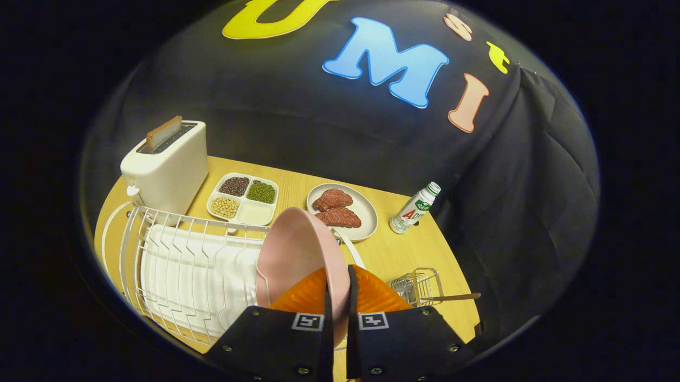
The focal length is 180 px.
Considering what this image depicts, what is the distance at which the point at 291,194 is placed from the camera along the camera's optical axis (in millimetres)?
470

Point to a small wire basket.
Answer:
(419,285)

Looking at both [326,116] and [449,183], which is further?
[449,183]

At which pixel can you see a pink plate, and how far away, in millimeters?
(295,250), 214 millimeters

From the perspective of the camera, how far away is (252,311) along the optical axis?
58 millimetres

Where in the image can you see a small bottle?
(415,208)

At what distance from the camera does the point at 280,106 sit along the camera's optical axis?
420mm

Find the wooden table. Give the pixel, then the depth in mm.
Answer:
[413,250], 459 mm

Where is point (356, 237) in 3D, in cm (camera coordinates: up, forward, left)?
(-12.8, 41.3, -4.0)

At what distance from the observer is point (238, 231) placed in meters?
0.305

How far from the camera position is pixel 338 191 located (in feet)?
1.693

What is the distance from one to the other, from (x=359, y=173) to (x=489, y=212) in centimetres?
64.6

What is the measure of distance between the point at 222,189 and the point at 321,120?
342 millimetres

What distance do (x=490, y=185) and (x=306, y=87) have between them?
0.873m

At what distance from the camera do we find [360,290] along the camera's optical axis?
0.093 meters

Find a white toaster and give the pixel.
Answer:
[167,166]

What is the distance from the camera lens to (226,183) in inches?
15.24

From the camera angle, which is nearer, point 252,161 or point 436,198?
point 252,161

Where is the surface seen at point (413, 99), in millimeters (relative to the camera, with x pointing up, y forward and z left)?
(334, 456, -228)

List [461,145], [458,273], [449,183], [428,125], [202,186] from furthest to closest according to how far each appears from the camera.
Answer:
[449,183] > [461,145] > [428,125] > [458,273] > [202,186]

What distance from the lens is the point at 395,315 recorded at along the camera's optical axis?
0.196 feet

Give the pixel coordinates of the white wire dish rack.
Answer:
[181, 261]

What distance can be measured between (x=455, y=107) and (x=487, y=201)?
0.508 m
